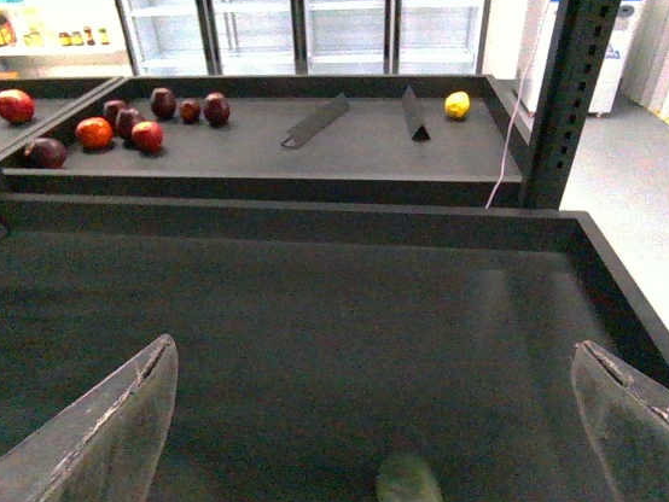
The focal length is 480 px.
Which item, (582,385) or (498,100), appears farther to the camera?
(498,100)

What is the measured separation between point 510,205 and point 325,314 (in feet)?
1.474

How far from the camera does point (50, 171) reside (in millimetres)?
976

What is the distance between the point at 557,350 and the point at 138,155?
1.015 metres

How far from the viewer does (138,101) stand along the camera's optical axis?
1.481 metres

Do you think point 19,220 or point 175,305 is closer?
point 175,305

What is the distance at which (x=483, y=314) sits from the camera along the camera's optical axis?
2.283 ft

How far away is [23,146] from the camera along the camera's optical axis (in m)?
1.073

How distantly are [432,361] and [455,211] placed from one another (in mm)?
294

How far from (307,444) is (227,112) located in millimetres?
1045

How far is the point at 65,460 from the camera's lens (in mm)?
65

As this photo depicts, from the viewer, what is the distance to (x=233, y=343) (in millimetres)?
651

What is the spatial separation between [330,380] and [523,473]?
0.236 meters

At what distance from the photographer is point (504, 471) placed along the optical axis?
0.493 meters

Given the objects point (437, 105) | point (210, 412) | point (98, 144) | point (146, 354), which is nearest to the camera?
point (146, 354)

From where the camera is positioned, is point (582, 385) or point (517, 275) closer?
point (582, 385)

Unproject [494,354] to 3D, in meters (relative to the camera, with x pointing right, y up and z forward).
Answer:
(0.210, -0.136, 0.632)

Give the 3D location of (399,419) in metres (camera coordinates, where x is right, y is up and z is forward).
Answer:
(0.074, -0.193, 0.550)

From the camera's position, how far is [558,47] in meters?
0.697

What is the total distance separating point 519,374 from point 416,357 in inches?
5.12

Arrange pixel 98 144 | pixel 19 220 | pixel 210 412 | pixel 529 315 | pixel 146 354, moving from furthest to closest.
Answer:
pixel 98 144, pixel 19 220, pixel 529 315, pixel 210 412, pixel 146 354

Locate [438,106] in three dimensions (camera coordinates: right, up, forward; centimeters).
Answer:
(31.5, 43.6, 144.9)

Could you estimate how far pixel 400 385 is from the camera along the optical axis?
59.2 centimetres
